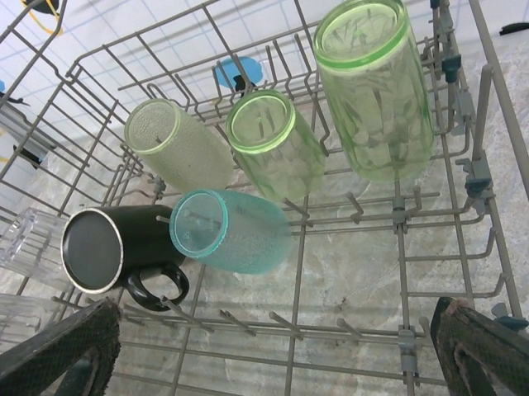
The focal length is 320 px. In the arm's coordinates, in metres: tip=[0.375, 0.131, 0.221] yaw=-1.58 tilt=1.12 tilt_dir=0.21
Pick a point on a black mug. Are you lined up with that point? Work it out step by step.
Black mug: pixel (114, 247)
Where the gripper would land if lowered vertically: (383, 386)
Gap right in the picture ≈ -0.196 m
Gap up in the picture ≈ 0.106 m
Picture right, in the arm's axes = (cos(yaw), sin(yaw)) = (cos(-1.58), sin(-1.58)) = (-0.009, -1.000)
Picture up, in the arm's axes = (-sin(yaw), cos(yaw)) = (1.000, -0.009)
Move = gap right × picture right + gap up × picture up = -0.196 × (-0.009, -1.000) + 0.106 × (1.000, -0.009) = (0.108, 0.195) m
Target = tip + move = (0.375, 0.131) + (0.108, 0.195) = (0.483, 0.326) m
Distance to move = √(0.108² + 0.195²) = 0.223 m
Lined up (within 0.02 m)? 0.223 ≥ 0.02, so no
